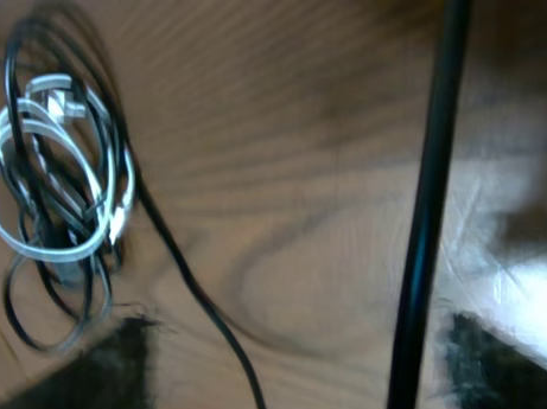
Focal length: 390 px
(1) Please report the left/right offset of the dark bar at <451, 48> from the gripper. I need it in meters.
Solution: Right: 0.04 meters
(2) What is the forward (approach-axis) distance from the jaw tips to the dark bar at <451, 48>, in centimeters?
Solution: 3 centimeters
